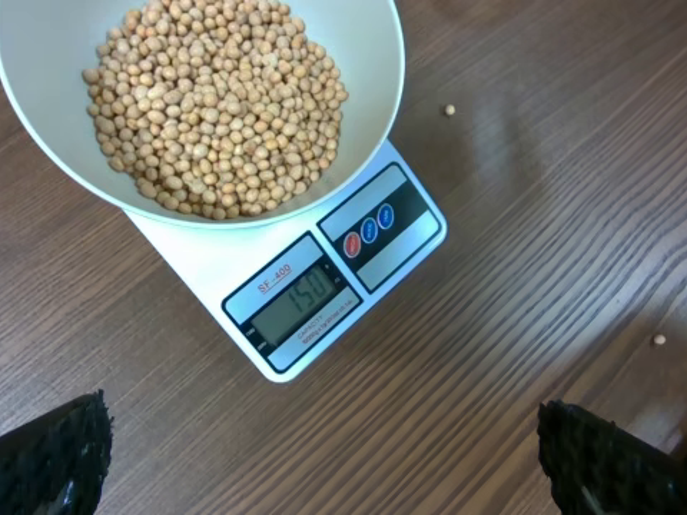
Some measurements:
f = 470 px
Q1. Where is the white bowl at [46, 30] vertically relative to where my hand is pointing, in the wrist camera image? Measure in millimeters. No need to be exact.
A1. 73mm up

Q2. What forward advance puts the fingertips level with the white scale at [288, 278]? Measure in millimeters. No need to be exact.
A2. 169mm

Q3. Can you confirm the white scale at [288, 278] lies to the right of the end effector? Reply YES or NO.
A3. NO

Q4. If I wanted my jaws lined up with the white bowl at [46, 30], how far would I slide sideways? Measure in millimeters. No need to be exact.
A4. 126mm to the left

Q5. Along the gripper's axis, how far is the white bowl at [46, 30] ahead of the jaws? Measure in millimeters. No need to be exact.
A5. 152mm

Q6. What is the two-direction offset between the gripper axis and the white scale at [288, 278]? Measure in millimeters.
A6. 28mm to the left; 58mm down

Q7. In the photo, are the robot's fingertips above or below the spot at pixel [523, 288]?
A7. below

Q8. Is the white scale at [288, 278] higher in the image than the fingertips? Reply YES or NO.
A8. YES

